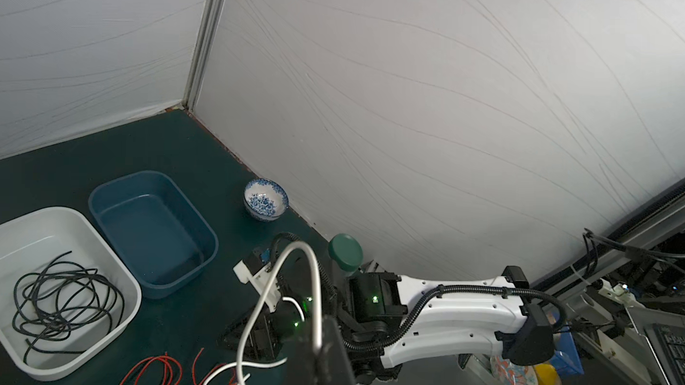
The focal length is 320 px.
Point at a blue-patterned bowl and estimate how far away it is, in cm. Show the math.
Location: (264, 195)
Endpoints: (248, 183), (280, 215)
Size in pixels = √((280 − 248)² + (215 − 183)²) = 45 px
Real size ≈ 11.5 cm
Distance = focal length × real size / size in pixels = 320 × 11.5 / 45 = 81.8 cm
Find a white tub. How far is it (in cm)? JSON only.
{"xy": [14, 249], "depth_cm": 53.9}
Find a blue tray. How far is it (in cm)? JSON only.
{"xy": [158, 233], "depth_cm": 67.9}
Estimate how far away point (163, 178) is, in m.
0.71
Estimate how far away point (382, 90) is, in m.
0.73
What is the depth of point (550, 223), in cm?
64.6
